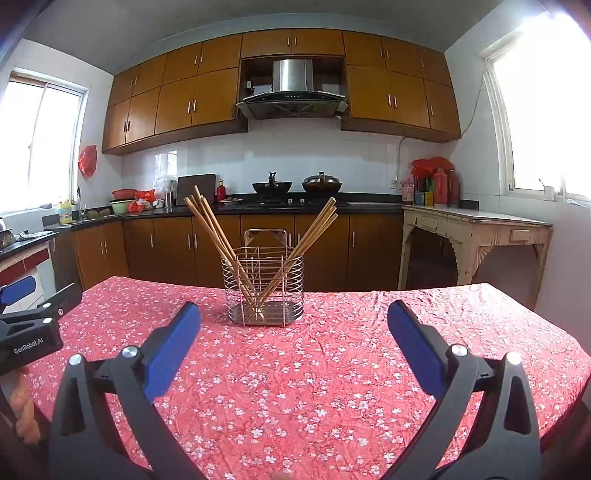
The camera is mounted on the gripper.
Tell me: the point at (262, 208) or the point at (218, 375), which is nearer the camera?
The point at (218, 375)
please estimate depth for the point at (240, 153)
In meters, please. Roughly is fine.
2.0m
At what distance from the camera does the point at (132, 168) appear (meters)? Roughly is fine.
2.1m
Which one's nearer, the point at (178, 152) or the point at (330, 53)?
The point at (330, 53)
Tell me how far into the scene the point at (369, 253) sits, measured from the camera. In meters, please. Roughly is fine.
1.6m
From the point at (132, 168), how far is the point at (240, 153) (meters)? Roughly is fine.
1.4m
